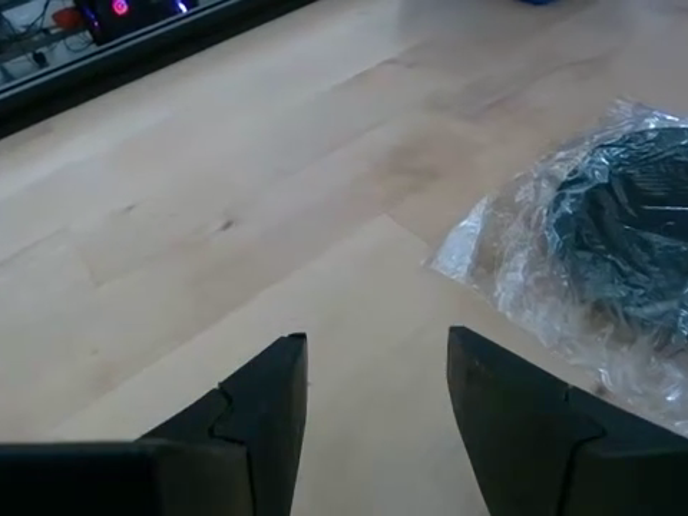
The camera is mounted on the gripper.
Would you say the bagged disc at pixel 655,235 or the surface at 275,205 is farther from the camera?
The farther one is the surface at 275,205.
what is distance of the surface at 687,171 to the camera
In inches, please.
It's about 6.3 in away.
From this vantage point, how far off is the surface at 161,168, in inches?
The surface at 161,168 sits about 8.6 in away.
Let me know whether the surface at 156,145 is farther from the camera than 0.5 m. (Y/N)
N
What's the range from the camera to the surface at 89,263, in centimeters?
Looks like 18.1 cm.
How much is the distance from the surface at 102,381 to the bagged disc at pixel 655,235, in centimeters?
Best guess: 17.7 cm.
